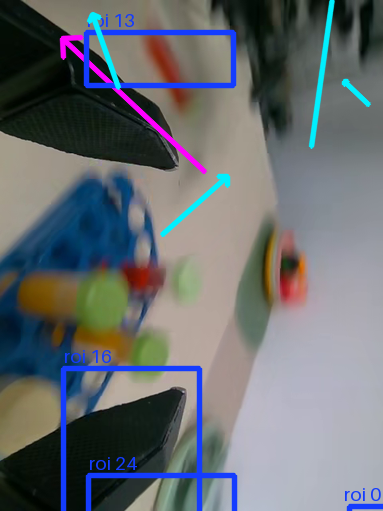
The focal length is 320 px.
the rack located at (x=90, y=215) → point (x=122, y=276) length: 2.3 inches
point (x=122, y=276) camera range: 11.2 inches
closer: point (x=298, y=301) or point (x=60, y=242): point (x=60, y=242)
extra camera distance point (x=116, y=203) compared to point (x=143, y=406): 8.5 inches
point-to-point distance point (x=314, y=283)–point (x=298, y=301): 2.8 inches
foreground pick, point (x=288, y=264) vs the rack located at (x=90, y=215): the rack located at (x=90, y=215)
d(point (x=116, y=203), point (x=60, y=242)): 3.1 inches
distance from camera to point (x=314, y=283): 33.8 inches
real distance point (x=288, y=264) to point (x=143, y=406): 30.5 inches
